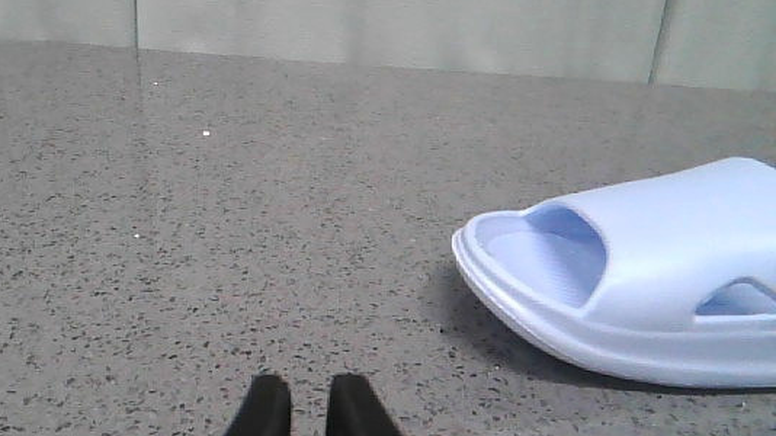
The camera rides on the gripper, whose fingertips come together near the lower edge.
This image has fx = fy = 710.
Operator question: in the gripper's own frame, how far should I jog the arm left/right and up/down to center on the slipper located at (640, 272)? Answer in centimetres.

right: 11.1 centimetres, then down: 2.8 centimetres

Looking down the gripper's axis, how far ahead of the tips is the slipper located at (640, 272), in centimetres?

12.0 centimetres

